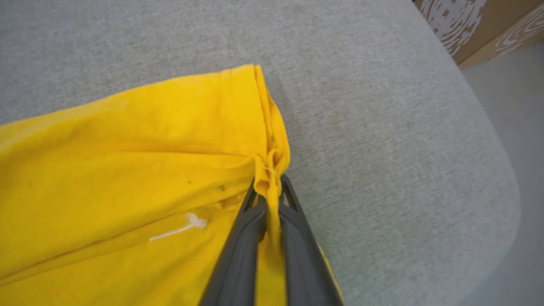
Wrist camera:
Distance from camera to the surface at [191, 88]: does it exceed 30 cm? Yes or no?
No

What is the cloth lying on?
a grey surface with rounded edges

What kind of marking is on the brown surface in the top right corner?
white curved lines

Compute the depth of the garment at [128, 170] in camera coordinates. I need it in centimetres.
11.8 cm

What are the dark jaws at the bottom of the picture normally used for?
gripping and picking things up

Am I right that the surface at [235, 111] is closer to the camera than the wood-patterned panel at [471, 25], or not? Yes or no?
Yes

